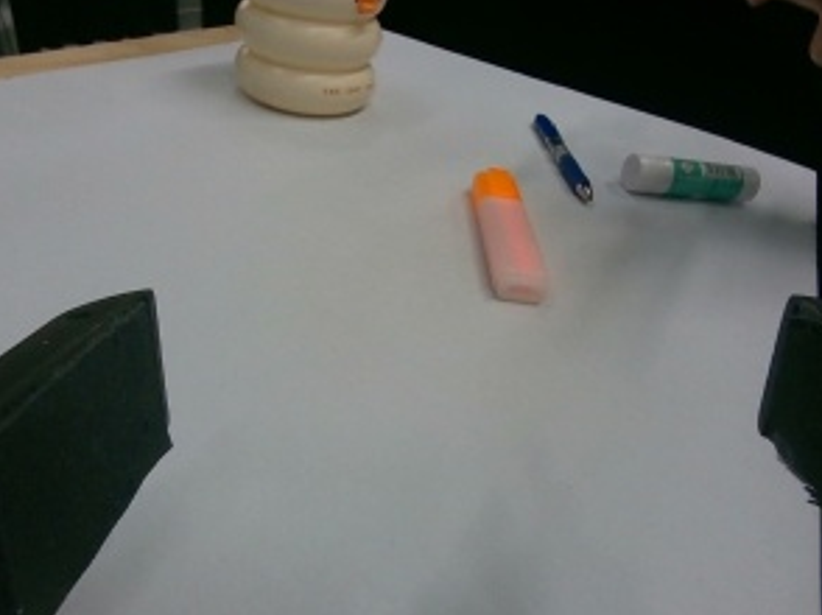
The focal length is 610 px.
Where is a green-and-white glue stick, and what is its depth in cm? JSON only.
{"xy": [686, 177], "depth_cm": 41.3}
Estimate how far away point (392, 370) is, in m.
0.235
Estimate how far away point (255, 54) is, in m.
0.423
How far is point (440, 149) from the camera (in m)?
0.425
